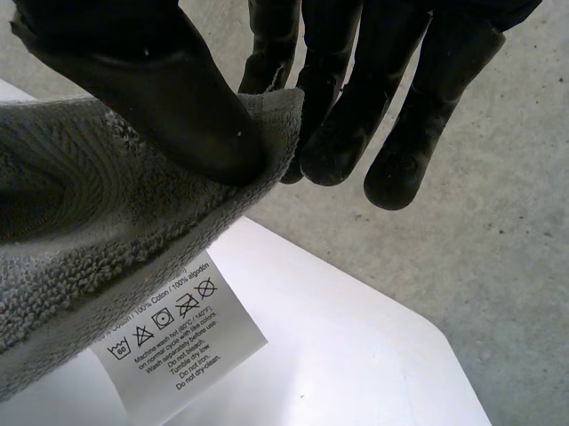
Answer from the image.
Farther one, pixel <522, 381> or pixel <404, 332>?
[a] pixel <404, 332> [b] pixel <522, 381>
[b] pixel <522, 381>

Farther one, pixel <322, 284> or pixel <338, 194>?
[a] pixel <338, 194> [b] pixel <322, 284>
[a] pixel <338, 194>

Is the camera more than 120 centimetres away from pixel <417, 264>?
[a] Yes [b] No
[b] No

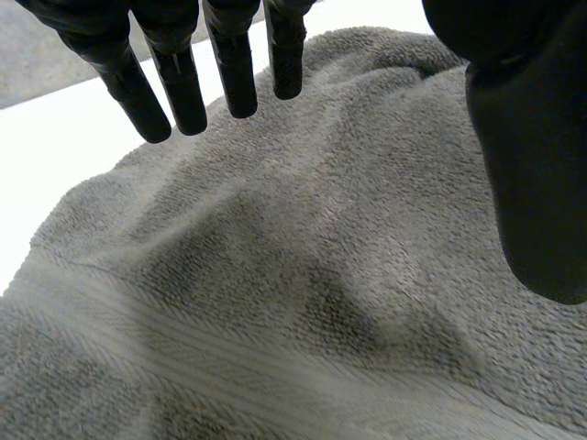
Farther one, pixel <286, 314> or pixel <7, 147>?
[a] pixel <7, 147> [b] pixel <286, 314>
[a] pixel <7, 147>

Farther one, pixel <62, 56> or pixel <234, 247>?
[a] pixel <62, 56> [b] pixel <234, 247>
[a] pixel <62, 56>

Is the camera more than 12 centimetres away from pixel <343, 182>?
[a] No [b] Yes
[b] Yes

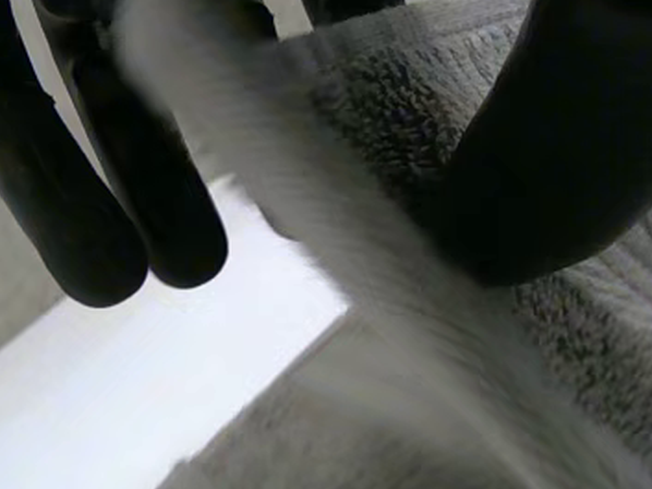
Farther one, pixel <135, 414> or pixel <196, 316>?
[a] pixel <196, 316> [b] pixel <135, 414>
[a] pixel <196, 316>

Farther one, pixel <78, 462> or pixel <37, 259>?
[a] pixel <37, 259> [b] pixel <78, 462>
[a] pixel <37, 259>

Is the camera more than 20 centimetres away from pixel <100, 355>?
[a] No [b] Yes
[b] Yes

